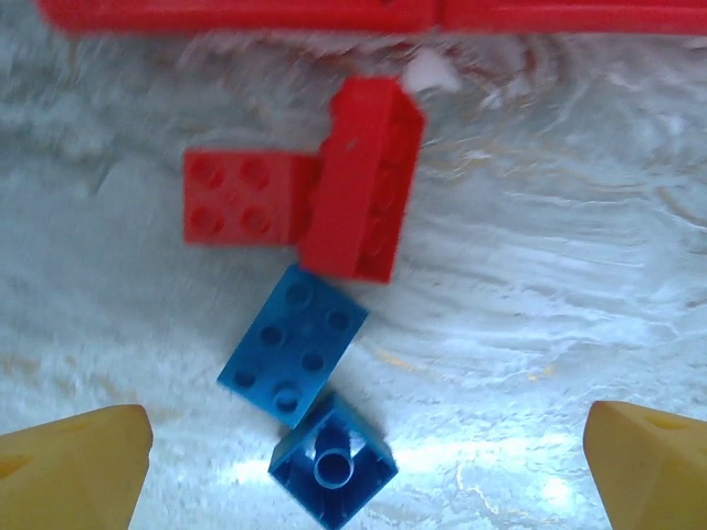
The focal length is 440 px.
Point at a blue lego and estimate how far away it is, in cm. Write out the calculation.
Position in the image: (305, 326)
Edge pixels: (256, 404), (329, 287)
Size in pixels = √((329 − 256)² + (404 − 287)²) = 138 px
Actual size ≈ 4.7 cm
Depth = focal length × actual size ÷ size in pixels = 440 × 4.7 ÷ 138 = 15.0 cm
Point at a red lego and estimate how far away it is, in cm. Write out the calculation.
Position in the image: (369, 154)
Edge pixels: (341, 276), (386, 79)
Size in pixels = √((386 − 341)² + (276 − 79)²) = 202 px
Actual size ≈ 6.3 cm
Depth = focal length × actual size ÷ size in pixels = 440 × 6.3 ÷ 202 = 13.7 cm
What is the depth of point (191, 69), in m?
0.161
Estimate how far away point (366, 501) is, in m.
0.144
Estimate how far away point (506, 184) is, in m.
0.172
